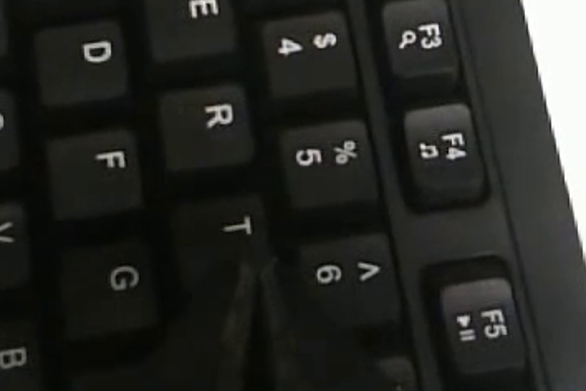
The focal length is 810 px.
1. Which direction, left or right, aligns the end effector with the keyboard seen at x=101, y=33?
left
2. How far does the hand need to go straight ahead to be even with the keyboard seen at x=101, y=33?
approx. 37mm
